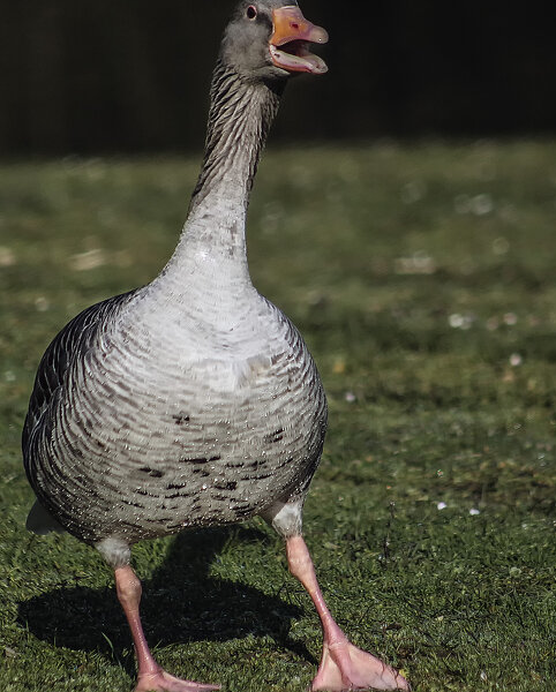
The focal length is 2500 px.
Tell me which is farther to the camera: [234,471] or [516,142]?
[516,142]

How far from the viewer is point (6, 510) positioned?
611 inches

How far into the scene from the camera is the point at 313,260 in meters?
28.3

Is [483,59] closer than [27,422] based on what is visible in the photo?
No

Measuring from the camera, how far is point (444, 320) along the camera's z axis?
2401 centimetres

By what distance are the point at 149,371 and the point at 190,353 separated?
0.19m

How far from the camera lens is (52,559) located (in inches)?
565

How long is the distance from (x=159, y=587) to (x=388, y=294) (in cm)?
1194

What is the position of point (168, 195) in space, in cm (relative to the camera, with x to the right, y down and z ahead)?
(-148, -204, 3379)

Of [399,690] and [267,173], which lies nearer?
[399,690]

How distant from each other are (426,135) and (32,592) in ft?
104

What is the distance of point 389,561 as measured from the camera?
14.5 metres

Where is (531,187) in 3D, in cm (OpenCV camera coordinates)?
(337, -211, 3330)

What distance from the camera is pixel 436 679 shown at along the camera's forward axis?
11.7 m

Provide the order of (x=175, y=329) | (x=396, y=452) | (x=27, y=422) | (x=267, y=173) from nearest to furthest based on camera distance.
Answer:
(x=175, y=329)
(x=27, y=422)
(x=396, y=452)
(x=267, y=173)

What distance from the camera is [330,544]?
1499 centimetres

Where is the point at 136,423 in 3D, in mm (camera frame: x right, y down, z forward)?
(-585, 322, 10321)

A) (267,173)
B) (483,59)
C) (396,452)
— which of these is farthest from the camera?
(483,59)

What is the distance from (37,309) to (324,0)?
30168 millimetres

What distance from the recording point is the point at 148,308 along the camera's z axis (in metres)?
10.5

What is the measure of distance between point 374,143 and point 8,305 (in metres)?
18.7

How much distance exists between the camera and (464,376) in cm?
2121

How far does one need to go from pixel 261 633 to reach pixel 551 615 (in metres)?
1.53
